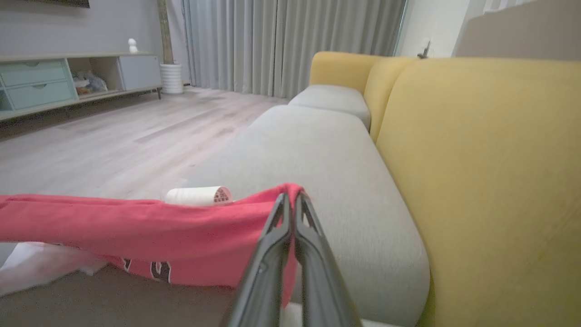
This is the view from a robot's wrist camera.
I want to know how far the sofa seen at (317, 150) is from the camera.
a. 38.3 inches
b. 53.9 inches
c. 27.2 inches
c
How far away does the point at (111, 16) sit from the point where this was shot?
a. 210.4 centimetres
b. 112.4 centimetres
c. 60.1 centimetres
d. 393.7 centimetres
a
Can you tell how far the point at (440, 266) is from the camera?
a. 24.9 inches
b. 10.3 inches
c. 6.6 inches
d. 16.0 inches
d
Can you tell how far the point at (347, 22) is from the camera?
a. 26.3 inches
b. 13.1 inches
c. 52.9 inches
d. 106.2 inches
d
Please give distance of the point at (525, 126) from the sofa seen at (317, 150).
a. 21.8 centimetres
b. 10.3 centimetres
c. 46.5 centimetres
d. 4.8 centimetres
c
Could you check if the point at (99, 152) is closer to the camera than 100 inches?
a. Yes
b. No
a
